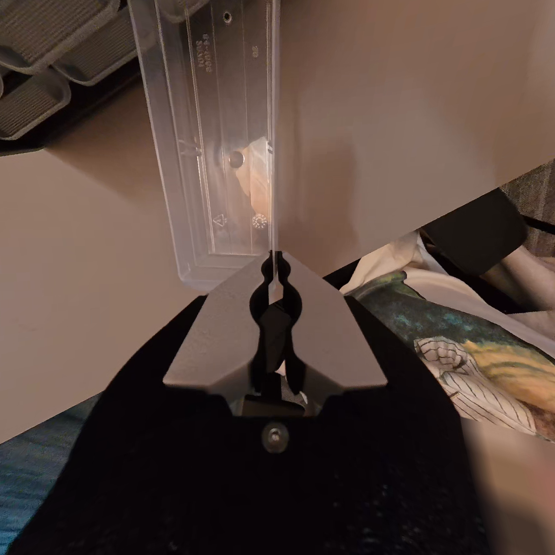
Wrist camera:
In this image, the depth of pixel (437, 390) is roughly six centimetres.
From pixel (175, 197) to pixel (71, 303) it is twenty-two centimetres.
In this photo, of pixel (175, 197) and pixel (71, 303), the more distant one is pixel (71, 303).
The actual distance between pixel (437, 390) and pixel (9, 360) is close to forty-five centimetres.
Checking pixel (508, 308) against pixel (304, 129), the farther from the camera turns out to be pixel (508, 308).
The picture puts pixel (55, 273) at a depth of twenty-four centimetres.
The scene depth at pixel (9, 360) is twenty-nine centimetres.
